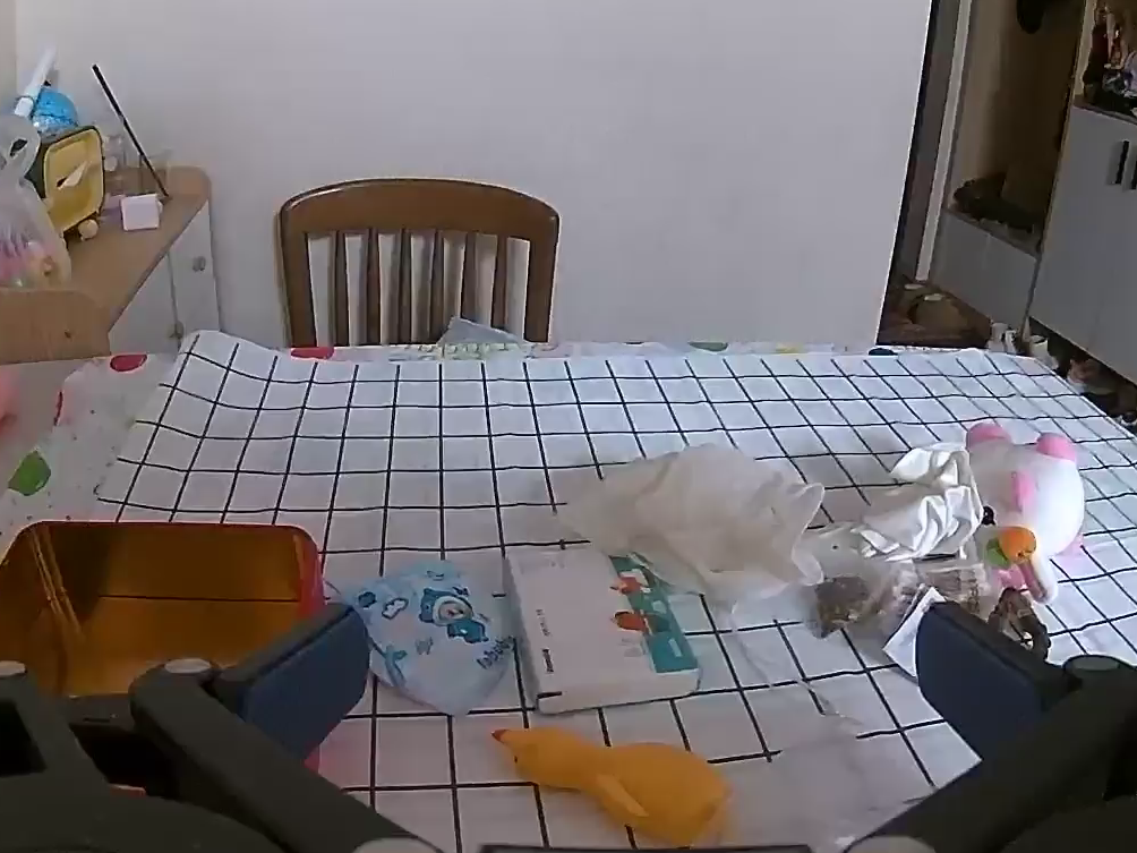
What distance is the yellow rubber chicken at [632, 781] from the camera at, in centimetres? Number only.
35.0
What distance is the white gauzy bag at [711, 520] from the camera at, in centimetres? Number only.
48.3
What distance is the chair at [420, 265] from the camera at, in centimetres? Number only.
136.1
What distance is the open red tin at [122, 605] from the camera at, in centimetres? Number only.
42.0
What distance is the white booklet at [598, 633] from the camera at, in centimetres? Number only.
43.8
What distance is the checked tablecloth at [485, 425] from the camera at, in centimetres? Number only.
67.1
